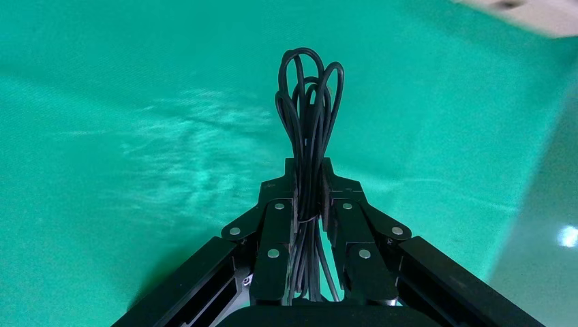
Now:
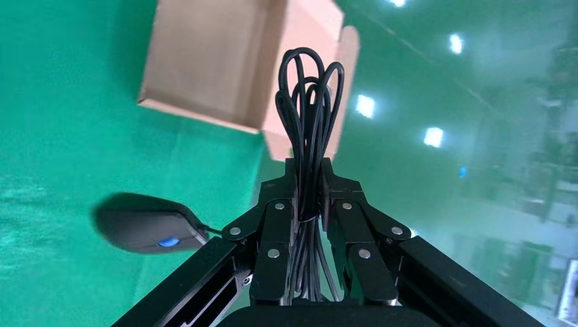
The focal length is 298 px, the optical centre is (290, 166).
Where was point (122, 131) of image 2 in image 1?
[376, 27]
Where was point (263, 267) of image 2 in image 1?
on the gripper
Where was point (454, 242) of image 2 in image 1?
out of view
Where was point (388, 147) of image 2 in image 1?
out of view
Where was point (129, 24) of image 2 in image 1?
out of view
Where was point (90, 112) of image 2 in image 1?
out of view
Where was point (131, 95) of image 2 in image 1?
out of view
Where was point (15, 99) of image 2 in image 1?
out of view
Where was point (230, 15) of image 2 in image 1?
out of view
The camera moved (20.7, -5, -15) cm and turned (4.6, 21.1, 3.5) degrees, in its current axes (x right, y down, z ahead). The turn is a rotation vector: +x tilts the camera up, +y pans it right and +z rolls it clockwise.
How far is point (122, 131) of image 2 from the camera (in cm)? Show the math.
In image 1: (376, 27)
Lens distortion: small
Without the rotation = (376, 27) rotated by (-4.6, -21.1, -3.5) degrees = (256, 58)
Parallax in x = 256 - 122 = 134 px
Pixels from centre = 256 - 290 = -34 px
Depth = (focal length · move right - pixels from centre · move ahead) / parallax = (298 · 20.7 - (-34) · (-15)) / 134 = (6168.6 - 510) / 134 = 5658.6 / 134 = 42.2 cm
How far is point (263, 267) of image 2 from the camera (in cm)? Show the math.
In image 1: it moves with the camera, so can't triangulate
Depth by eye ≈ 8.2 cm
